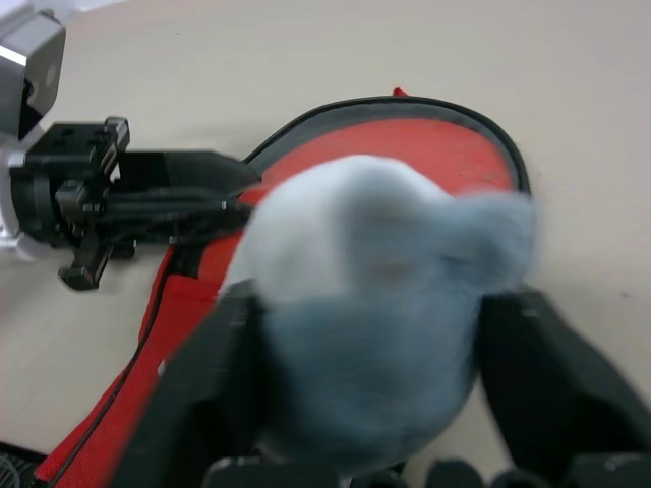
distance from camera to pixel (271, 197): 9.6 cm.
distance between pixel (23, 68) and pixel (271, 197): 11.9 cm.
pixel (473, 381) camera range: 8.6 cm.
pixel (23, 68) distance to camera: 14.4 cm.
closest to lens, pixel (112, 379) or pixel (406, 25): Pixel (112, 379).
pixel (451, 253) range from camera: 7.9 cm.
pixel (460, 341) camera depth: 8.0 cm.
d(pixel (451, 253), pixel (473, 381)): 2.9 cm.
